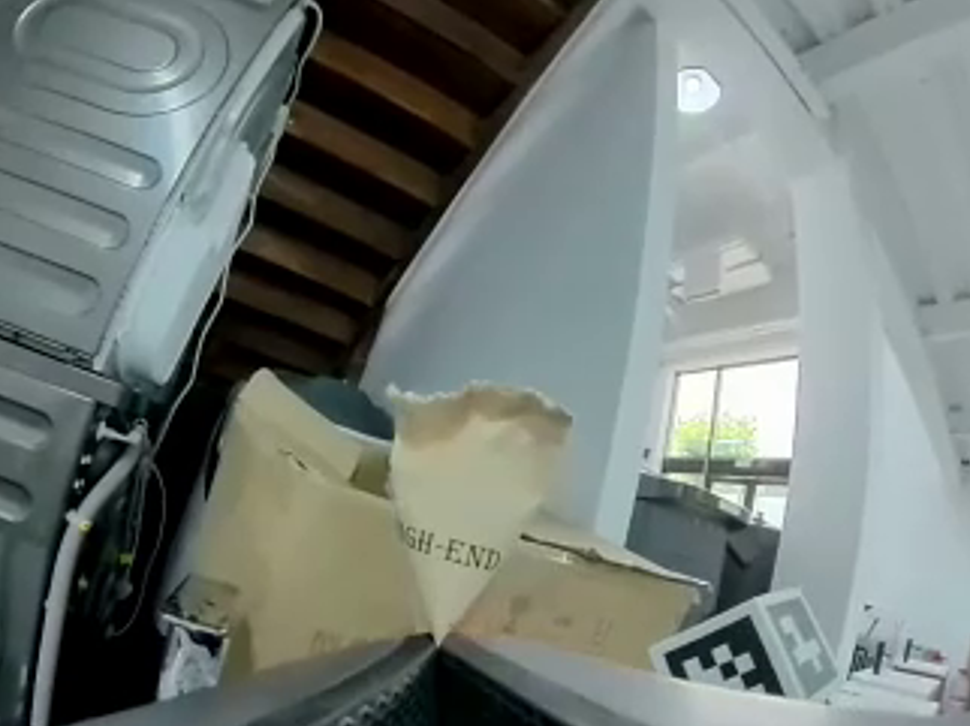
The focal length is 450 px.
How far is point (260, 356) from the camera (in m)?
2.243
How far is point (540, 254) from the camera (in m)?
1.251
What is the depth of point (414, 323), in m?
2.006
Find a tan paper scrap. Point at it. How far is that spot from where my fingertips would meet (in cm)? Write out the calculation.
Where the fingertips would meet: pixel (451, 630), depth ≈ 11.0 cm
Tan paper scrap: pixel (471, 486), depth ≈ 11.0 cm
Ahead = object depth − fingertip depth = 11.0 − 11.0 = 0.0 cm
Right of the fingertips ≈ 0.5 cm
Down from the fingertips ≈ -3.7 cm
Distance = √(ahead² + right² + down²) = √(0.0² + 0.5² + (-3.7)²) = 3.7 cm
